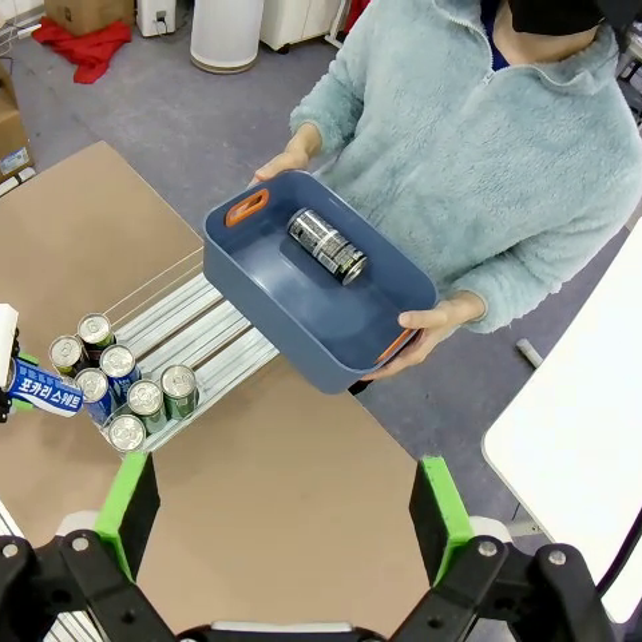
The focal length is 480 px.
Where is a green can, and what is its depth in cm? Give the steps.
Location: (179, 388)
Opposite edges: (164, 395), (196, 387)
Apparent span = sqrt((196 - 164)^2 + (395 - 387)^2) = 33 px
Actual span ≈ 4.8 cm
Depth = focal length * actual span / apparent span = 480 * 4.8 / 33 = 69.8 cm
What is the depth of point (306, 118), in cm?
78.2
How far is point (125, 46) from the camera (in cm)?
252.6
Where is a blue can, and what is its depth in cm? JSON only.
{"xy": [31, 384], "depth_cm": 53.4}
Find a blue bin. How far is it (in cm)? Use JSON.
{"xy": [337, 331], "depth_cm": 68.7}
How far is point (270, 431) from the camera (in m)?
0.801
